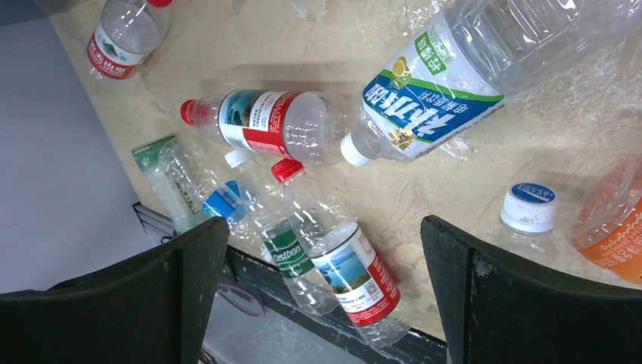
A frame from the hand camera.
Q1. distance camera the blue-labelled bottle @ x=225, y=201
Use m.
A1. around 0.438 m

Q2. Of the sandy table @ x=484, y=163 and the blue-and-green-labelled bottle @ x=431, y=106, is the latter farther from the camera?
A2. no

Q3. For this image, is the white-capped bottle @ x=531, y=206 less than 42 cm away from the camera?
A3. yes

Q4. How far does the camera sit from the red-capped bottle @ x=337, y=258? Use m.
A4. around 0.327 m

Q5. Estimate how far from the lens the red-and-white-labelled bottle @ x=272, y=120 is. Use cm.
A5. around 28.0 cm

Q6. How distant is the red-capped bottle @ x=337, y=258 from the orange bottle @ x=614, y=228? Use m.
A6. around 0.218 m

